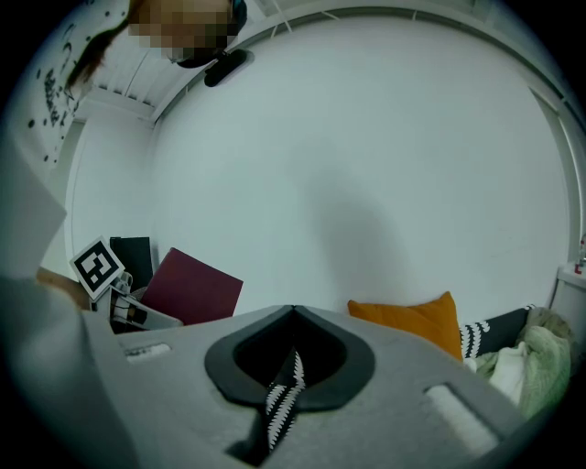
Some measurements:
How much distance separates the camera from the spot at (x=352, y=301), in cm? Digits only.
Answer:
39.1
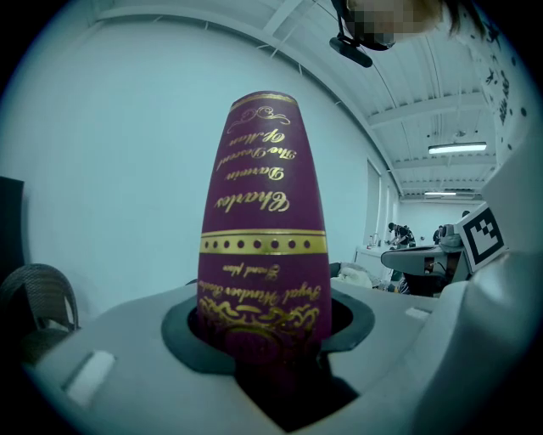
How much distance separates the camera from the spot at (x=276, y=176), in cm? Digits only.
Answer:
6.2
